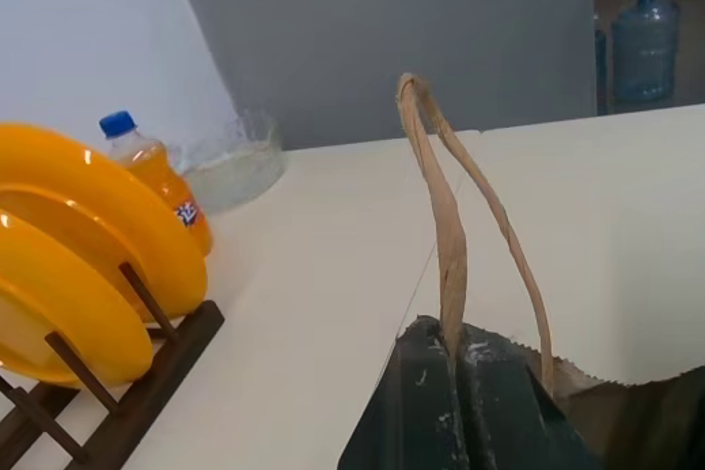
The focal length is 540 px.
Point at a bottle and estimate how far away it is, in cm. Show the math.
Position in the image: (143, 154)
Opposite edges: (105, 117), (208, 226)
Size in pixels = √((208 − 105)² + (226 − 117)²) = 150 px
True size ≈ 14.2 cm
Distance from the camera = focal length × true size ÷ size in pixels = 540 × 14.2 ÷ 150 = 51.1 cm
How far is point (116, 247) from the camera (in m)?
0.382
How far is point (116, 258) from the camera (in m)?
0.393
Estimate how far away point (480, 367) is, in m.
0.074
